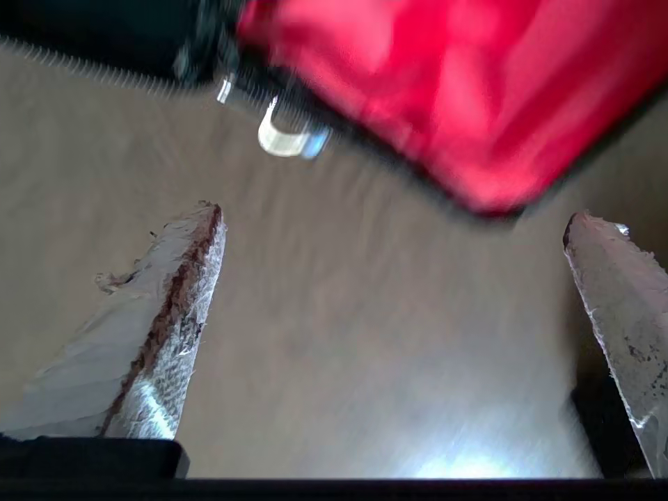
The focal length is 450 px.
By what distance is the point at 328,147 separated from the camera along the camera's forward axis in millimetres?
262

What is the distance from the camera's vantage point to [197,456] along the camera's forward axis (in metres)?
0.422

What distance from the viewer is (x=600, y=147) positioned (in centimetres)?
24.1

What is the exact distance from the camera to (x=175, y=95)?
25.8cm

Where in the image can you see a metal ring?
[286,140]

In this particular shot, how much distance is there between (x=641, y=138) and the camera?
0.786 feet

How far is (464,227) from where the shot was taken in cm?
27.6
